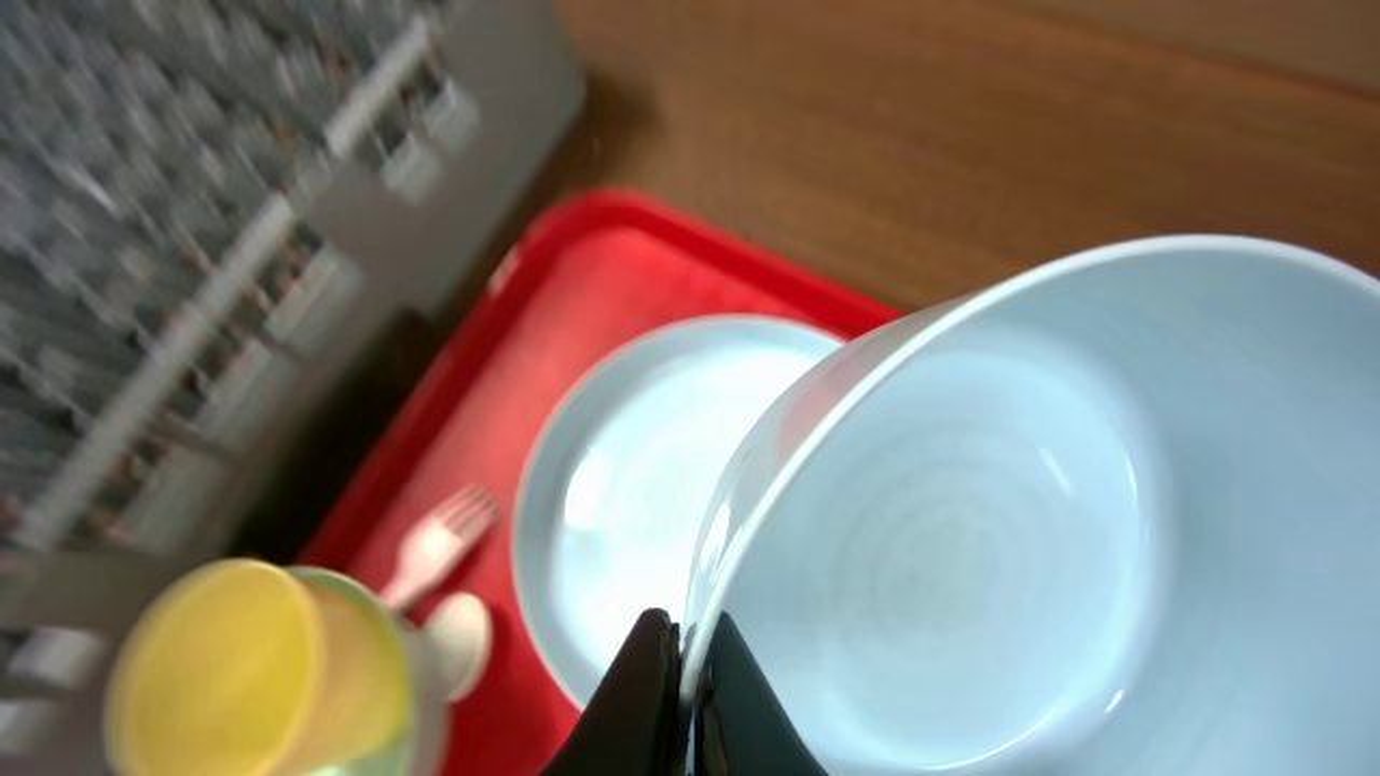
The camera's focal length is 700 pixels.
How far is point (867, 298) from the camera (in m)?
0.327
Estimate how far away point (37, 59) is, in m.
0.435
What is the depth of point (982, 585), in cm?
13.5
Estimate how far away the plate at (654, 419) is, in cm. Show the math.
True size: about 16.3 cm
Opposite edges: (537, 649), (733, 314)
Apparent size = sqrt((733 - 537)^2 + (649 - 314)^2) = 388 px
Depth = focal length * true size / apparent size = 700 * 16.3 / 388 = 29.4 cm
